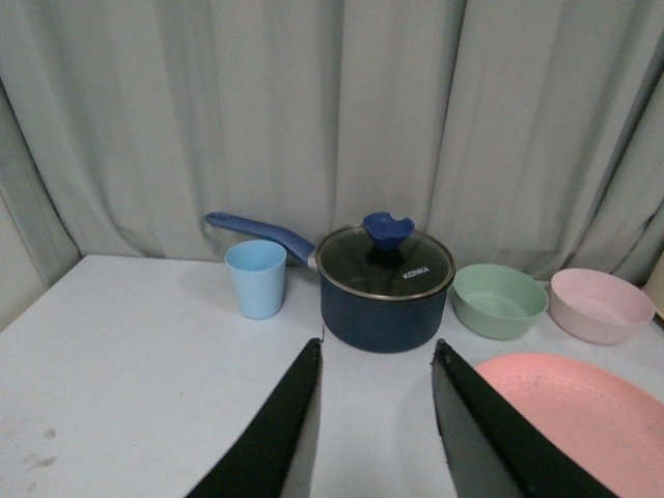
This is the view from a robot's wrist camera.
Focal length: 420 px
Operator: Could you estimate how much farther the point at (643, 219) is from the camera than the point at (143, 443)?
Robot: Around 155 mm, I think.
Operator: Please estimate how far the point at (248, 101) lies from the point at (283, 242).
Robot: They're about 179 mm apart.
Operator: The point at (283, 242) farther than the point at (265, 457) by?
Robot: Approximately 485 mm.
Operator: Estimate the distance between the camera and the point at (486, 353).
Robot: Depth: 502 mm.
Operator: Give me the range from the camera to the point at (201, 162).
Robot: 544 mm, roughly.
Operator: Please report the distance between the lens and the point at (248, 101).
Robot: 482 mm or so.
